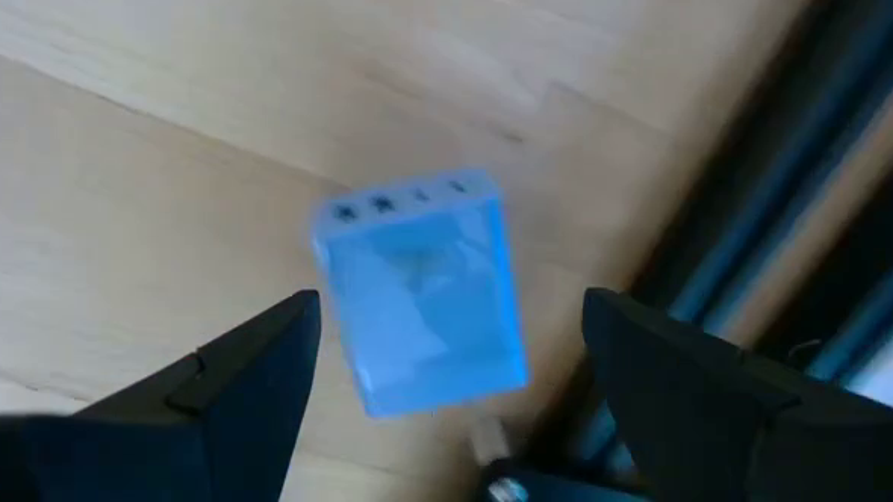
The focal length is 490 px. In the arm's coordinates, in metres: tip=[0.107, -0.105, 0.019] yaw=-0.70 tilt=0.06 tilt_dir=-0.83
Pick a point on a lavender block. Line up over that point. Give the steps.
Lavender block: at (421, 298)
Where the gripper would land: (451, 282)
Offset right in the image ≈ -0.007 m
Offset up in the image ≈ -0.004 m
Image right, in the arm's axes = (cos(yaw), sin(yaw)) = (cos(-0.70), sin(-0.70)) = (0.765, -0.644)
Image up, in the arm's axes = (-sin(yaw), cos(yaw)) = (0.644, 0.765)
Move = offset right * image right + offset up * image up = -0.007 * (0.765, -0.644) + (-0.004) * (0.644, 0.765) = (-0.008, 0.001) m
New position = tip + move = (0.107, -0.105) + (-0.008, 0.001) = (0.099, -0.104) m
Distance to move = sqrt((-0.008)^2 + 0.001^2) = 0.008 m
Already lined up (within 0.02 m)? 0.008 < 0.02, so yes
